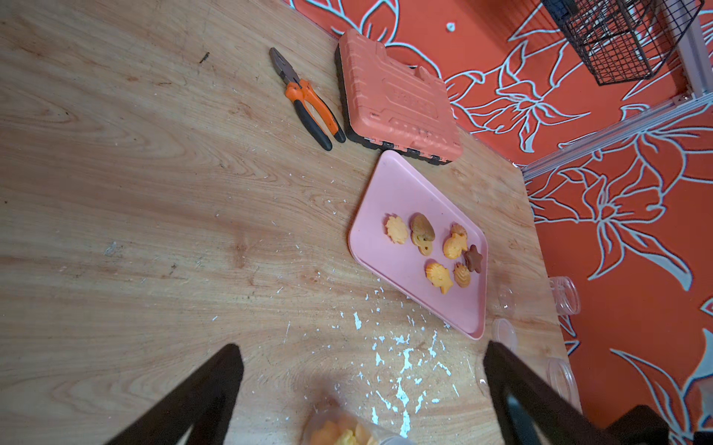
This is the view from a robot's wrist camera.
(1) Would the tool's pointing direction hit within 5 centimetres of the pink tray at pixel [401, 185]? Return a boolean.
Solution: False
(2) Still short of the orange tool case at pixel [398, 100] after the jaws advance 20 centimetres straight ahead? Return a boolean.
Solution: True
(3) Estimate the sideways and vertical offset of the orange tool case from the gripper's line of sight. A rough figure will do.
Solution: Jog 7 centimetres to the right and 6 centimetres up.
(4) Along the approach direction, how far must the gripper still advance to reach the pink tray? A rough figure will do.
Solution: 37 centimetres more.
